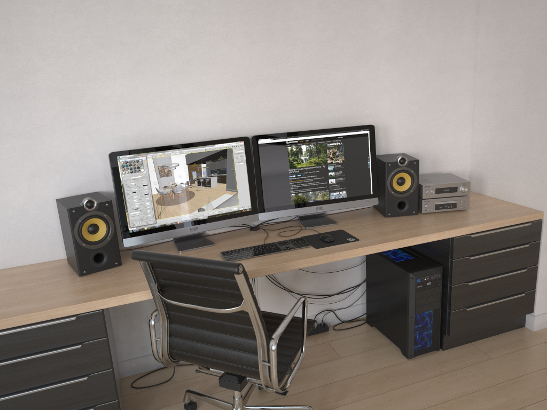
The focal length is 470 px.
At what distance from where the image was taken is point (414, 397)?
7.73 ft

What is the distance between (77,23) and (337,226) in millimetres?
1659

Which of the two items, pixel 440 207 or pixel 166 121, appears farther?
pixel 440 207

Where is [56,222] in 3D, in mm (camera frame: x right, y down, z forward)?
(-1081, 89, 2365)

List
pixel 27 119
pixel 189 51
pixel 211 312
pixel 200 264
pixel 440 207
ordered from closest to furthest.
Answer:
pixel 200 264 → pixel 211 312 → pixel 27 119 → pixel 189 51 → pixel 440 207

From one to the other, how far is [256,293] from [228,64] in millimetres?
1323

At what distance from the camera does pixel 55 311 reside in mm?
1878

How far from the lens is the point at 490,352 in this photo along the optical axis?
2683 millimetres

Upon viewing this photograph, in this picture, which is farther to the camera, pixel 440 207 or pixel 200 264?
pixel 440 207

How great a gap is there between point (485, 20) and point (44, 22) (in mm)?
2456

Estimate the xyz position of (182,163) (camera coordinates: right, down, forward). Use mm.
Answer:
(-456, -207, 2372)

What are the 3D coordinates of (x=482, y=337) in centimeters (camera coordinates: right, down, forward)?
(124, 78, 281)

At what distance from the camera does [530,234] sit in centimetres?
269

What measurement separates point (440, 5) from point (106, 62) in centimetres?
195

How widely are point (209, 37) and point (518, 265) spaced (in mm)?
2127

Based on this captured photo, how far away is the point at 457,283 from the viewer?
258cm

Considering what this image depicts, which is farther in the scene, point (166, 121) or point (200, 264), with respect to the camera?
point (166, 121)

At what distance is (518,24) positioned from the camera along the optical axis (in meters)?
2.66

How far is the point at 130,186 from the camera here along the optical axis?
228 centimetres

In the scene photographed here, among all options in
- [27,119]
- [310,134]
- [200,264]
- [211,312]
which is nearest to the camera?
[200,264]

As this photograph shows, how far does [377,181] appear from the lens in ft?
8.97

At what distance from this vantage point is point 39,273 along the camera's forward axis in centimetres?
225

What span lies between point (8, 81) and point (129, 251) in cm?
97
